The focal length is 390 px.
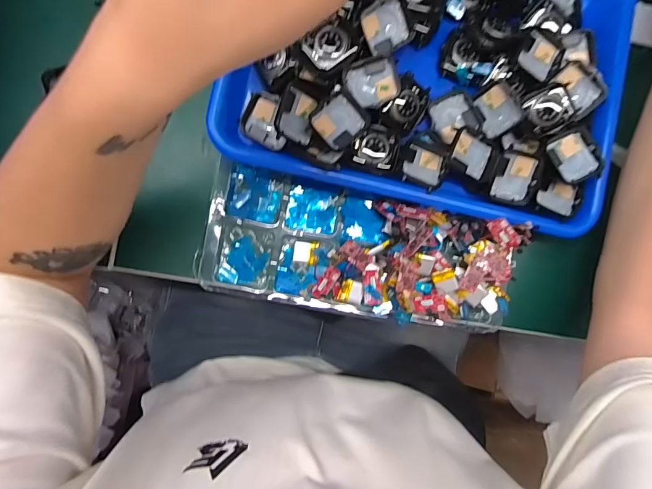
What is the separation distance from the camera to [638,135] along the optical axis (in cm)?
33.2

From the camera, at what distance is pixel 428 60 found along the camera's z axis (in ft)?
1.09

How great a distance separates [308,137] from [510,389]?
2.268 ft

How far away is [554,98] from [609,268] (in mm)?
143

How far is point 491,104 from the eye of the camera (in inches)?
12.98

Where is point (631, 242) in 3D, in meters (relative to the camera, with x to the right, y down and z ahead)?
(0.237, -0.002, 0.304)

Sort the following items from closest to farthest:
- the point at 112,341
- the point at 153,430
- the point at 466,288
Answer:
the point at 153,430, the point at 466,288, the point at 112,341

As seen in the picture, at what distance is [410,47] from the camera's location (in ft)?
1.09

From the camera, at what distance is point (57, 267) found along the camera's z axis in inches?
9.17

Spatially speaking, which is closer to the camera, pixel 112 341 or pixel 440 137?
pixel 440 137

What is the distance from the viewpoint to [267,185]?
0.33 m

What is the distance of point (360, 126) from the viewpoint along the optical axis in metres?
0.30

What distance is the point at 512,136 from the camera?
13.20 inches

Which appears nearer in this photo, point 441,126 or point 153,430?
point 153,430

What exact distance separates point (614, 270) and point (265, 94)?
0.31 m

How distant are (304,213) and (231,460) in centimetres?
18.8

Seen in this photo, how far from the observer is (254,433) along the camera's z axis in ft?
0.82

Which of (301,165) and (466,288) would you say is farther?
(466,288)

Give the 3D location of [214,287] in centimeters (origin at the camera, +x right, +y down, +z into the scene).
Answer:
(-8.9, 3.4, 31.5)

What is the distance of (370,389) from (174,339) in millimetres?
251

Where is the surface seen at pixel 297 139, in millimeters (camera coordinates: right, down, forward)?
(-22, -79, 295)

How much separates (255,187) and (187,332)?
0.780 feet

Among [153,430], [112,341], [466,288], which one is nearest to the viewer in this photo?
[153,430]
